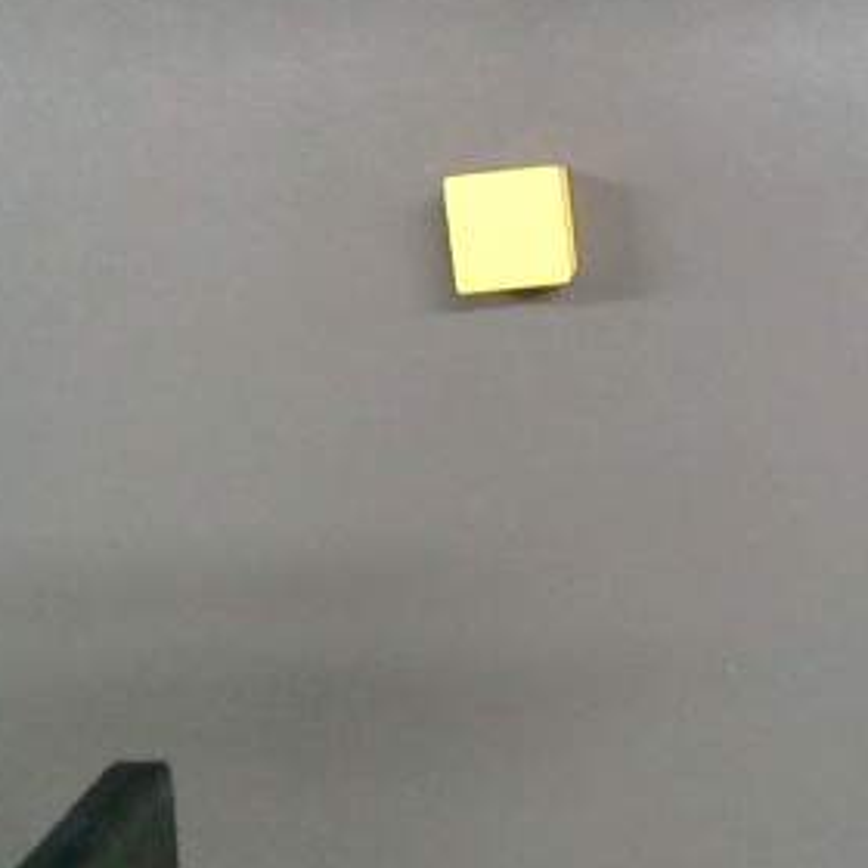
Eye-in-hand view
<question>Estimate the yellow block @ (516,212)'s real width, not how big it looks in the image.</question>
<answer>about 2.0in</answer>
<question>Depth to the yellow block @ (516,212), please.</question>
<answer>about 20.0in</answer>
